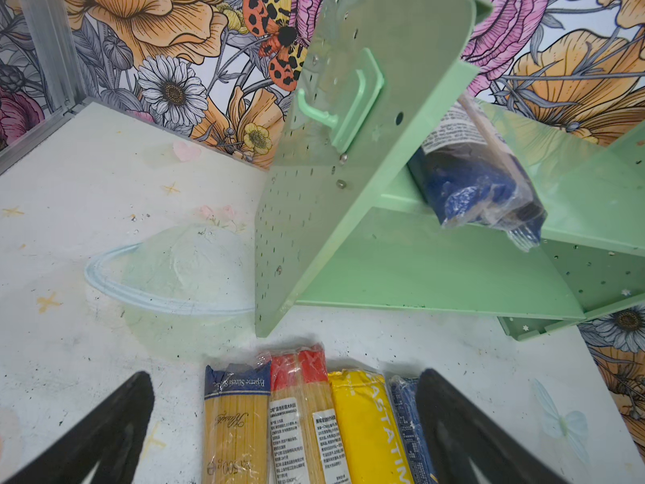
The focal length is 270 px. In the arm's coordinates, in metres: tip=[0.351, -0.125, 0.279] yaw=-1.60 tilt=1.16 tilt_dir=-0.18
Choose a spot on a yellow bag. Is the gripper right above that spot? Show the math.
Yellow bag: at (375, 451)
Where the gripper would land: (203, 440)
Error right in the image: about 0.191 m
Error up in the image: about -0.009 m
Image right, in the arm's axes = (cos(yaw), sin(yaw)) = (cos(-1.60), sin(-1.60)) = (-0.029, -1.000)
Image up, in the arm's axes = (-sin(yaw), cos(yaw)) = (1.000, -0.029)
Move = error right * image right + error up * image up = 0.191 * (-0.029, -1.000) + (-0.009) * (1.000, -0.029) = (-0.015, -0.191) m
Goal = tip + move = (0.351, -0.125) + (-0.015, -0.191) = (0.336, -0.316) m
Length of the move = sqrt((-0.015)^2 + (-0.191)^2) = 0.192 m
Lined up (within 0.02 m)? 0.192 >= 0.02, so no
